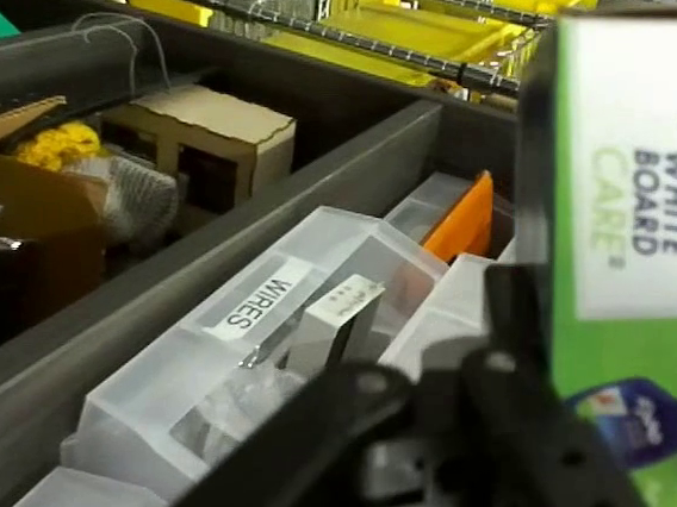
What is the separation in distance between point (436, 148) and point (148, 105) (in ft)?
1.17

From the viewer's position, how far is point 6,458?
1.592ft

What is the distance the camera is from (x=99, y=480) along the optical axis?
522 millimetres

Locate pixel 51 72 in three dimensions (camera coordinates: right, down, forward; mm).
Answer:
(-308, -199, 1003)

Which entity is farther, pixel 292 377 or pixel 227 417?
pixel 292 377

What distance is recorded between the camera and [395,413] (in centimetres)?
11.8

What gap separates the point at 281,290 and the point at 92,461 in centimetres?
19.7

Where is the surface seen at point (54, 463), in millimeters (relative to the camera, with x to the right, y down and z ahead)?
(-160, 120, 532)

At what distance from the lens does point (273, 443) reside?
0.354 ft

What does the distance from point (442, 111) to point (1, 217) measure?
51.6 cm

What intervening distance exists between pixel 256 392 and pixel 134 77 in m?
0.64

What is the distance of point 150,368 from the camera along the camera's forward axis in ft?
1.86

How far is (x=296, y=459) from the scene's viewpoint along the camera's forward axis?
0.342 ft

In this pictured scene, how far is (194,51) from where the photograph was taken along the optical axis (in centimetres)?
121.4

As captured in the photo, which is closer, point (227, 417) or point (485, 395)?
point (485, 395)

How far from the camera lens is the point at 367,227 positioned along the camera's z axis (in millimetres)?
761

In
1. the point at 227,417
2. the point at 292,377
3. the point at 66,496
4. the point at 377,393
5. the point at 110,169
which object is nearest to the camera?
the point at 377,393
